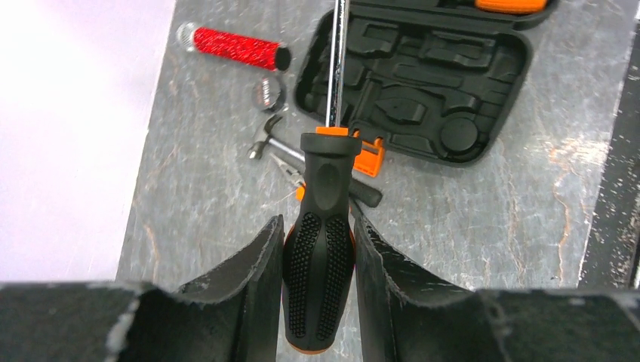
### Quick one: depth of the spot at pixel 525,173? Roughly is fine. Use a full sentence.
The spot at pixel 525,173 appears at a camera distance of 320 millimeters.

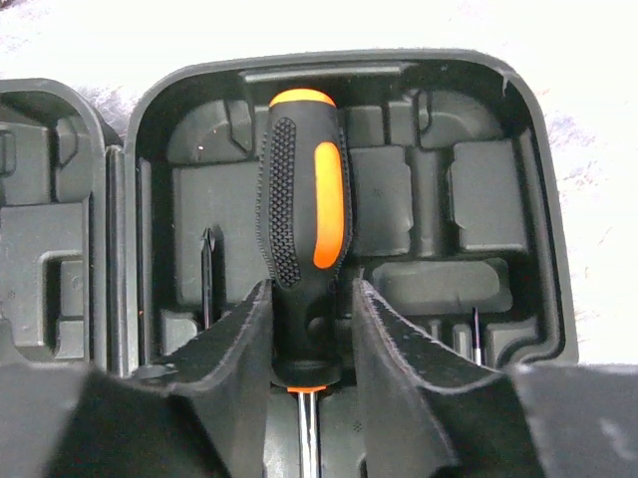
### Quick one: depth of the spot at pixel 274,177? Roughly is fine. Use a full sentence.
The spot at pixel 274,177 appears at a camera distance of 134 millimeters.

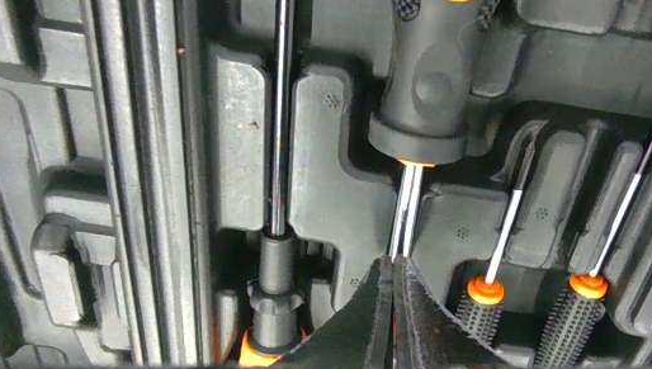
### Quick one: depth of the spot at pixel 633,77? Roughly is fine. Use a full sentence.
The spot at pixel 633,77 appears at a camera distance of 134 millimeters.

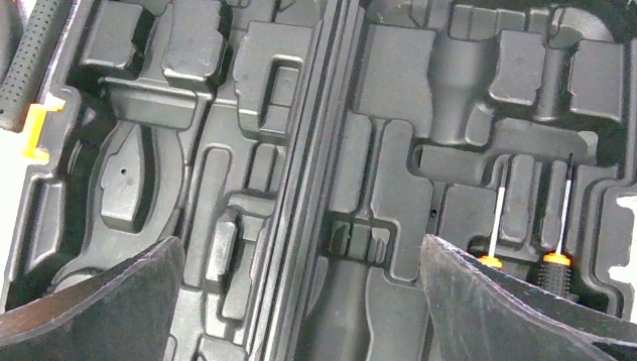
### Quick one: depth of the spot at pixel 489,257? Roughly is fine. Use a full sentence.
The spot at pixel 489,257 appears at a camera distance of 205 millimeters.

